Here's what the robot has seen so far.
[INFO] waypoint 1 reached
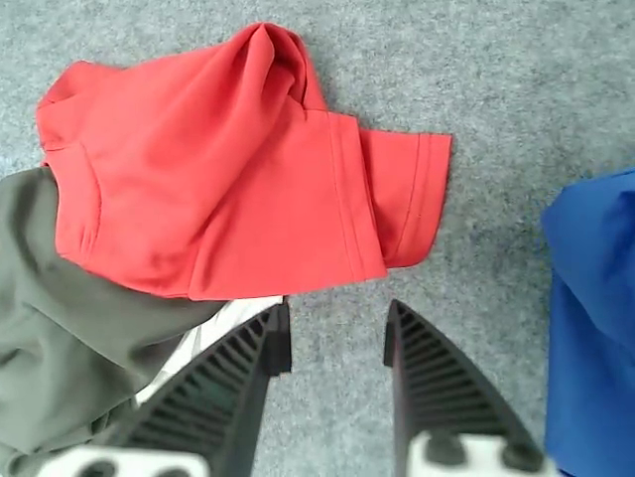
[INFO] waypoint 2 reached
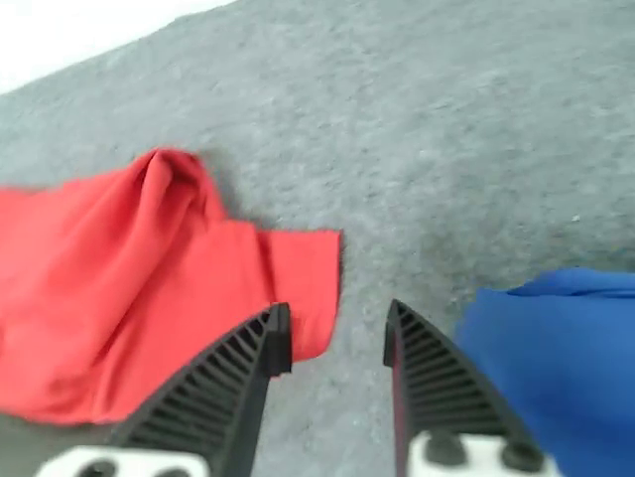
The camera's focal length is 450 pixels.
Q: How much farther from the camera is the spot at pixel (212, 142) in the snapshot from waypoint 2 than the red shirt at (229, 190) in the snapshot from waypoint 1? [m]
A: 0.109 m
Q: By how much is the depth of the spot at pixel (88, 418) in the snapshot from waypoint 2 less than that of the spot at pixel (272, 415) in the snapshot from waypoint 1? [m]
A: 0.036 m
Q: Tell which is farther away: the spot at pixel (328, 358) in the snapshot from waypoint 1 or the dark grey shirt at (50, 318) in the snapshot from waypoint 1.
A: the spot at pixel (328, 358) in the snapshot from waypoint 1
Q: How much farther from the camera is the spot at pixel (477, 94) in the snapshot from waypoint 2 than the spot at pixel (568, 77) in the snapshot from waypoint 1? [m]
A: 0.052 m
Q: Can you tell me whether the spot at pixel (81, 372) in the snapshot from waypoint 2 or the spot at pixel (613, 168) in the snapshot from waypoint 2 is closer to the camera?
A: the spot at pixel (81, 372) in the snapshot from waypoint 2
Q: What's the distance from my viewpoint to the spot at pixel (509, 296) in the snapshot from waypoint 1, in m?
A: 0.238 m
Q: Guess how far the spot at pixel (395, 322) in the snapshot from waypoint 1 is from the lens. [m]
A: 0.120 m
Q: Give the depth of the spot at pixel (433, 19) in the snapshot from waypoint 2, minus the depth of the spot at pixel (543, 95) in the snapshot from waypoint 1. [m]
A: 0.080 m
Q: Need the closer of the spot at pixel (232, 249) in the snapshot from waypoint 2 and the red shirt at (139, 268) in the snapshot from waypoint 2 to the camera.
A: the red shirt at (139, 268) in the snapshot from waypoint 2
